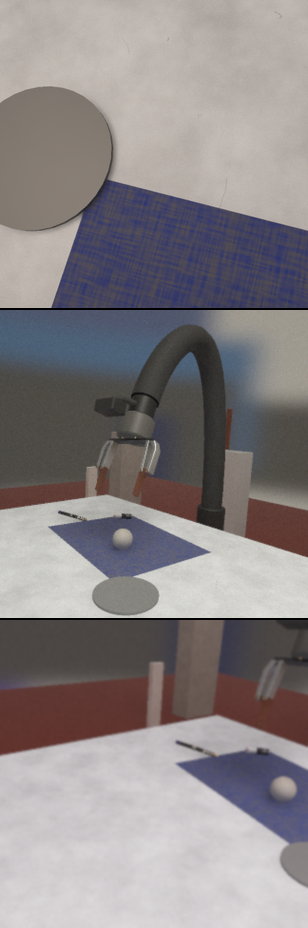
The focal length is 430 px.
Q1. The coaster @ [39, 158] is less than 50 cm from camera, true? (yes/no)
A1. Yes

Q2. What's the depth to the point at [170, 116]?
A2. 30.2 cm

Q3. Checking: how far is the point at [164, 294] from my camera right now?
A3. 27.0 cm

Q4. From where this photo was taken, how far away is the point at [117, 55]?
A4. 32.3 cm

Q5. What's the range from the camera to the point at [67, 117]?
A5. 31.1 cm

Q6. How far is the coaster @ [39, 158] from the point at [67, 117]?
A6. 3.4 cm

